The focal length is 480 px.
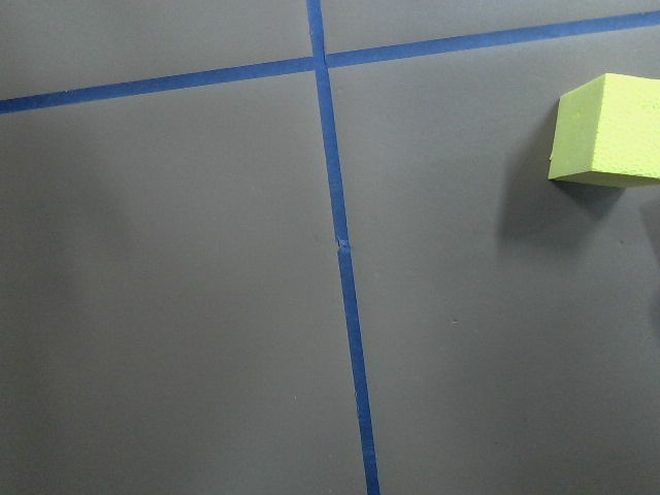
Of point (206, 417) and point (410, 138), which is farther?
point (206, 417)

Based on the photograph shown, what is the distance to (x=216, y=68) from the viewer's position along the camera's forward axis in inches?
13.73

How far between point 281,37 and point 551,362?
12.39 inches

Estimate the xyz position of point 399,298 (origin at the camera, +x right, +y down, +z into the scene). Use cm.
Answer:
(5.2, 3.6, 36.3)

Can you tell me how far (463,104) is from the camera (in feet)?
1.14

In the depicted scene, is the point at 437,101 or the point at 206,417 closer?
the point at 437,101

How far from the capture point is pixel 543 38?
0.34 metres

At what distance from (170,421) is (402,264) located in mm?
218

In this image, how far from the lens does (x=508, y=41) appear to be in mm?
343

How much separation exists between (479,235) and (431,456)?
0.18 meters

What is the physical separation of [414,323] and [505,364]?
0.08m

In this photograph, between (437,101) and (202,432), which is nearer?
(437,101)

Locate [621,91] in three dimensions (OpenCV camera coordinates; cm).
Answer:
(17.4, -9.5, 28.6)

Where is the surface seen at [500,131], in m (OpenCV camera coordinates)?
(0.124, -0.087, 0.349)

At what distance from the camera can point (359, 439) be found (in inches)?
14.72

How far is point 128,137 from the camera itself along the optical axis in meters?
0.35

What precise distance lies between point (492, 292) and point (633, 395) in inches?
5.39

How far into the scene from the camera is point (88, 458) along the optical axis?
38.0 centimetres

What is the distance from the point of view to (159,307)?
367 millimetres

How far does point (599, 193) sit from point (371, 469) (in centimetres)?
27.2

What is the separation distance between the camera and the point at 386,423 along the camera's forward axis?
372 mm
